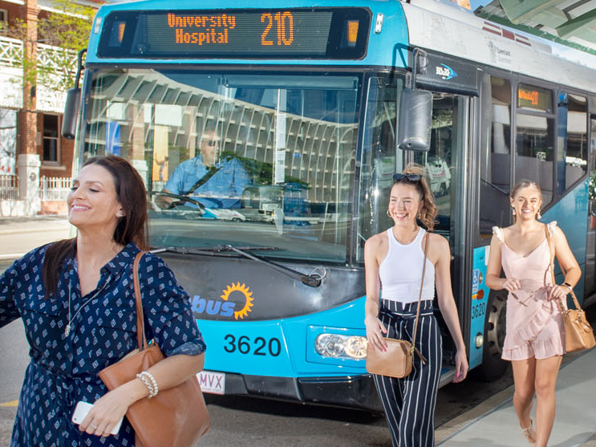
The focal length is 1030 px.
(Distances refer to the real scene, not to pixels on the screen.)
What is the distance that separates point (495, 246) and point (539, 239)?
284 mm

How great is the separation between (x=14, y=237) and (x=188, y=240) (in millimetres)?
22744

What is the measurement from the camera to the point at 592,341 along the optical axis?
5977mm

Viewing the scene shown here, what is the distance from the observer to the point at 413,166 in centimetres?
647

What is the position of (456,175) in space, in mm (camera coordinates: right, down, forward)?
(1154, -351, 7434)

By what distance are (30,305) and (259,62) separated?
4.00 meters

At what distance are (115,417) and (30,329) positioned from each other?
0.42 meters

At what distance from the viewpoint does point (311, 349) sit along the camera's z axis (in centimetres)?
661

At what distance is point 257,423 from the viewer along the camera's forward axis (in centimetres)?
771

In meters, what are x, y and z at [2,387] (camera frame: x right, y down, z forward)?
(-2.40, 1.35, 9.09)

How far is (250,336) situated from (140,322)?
3.71 m

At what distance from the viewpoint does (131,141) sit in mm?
7260

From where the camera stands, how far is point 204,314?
690cm

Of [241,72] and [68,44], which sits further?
[68,44]

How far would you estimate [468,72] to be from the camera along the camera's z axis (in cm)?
749

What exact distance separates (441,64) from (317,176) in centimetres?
124

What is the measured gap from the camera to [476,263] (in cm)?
774

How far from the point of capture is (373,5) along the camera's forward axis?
6.68 metres

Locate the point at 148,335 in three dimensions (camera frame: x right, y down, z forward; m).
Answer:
(-0.43, 0.33, 3.15)

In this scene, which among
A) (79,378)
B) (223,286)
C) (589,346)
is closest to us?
(79,378)

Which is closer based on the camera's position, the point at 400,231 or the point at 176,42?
the point at 400,231

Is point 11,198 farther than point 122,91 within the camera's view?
Yes

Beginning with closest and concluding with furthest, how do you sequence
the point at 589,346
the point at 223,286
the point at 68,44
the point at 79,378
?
the point at 79,378 → the point at 589,346 → the point at 223,286 → the point at 68,44
